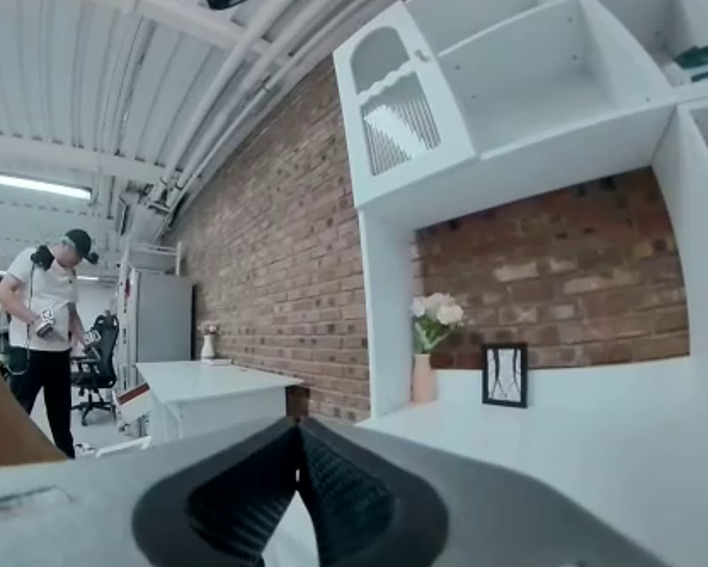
Check whether the distance from the camera to the spot at (94, 179) is below 1 m. (yes/no)
Answer:
No
How far do you reckon the spot at (252, 201) is from the spot at (67, 203)?
Answer:
3.67 m
What's the distance between the spot at (433, 254) and the spot at (319, 351)?
Answer:
0.65 m
From the camera, how far is the spot at (67, 203)?
Answer:
2.32 m
What depth would a depth sensor at the camera report for the spot at (264, 194)?
Answer:
1.56 m
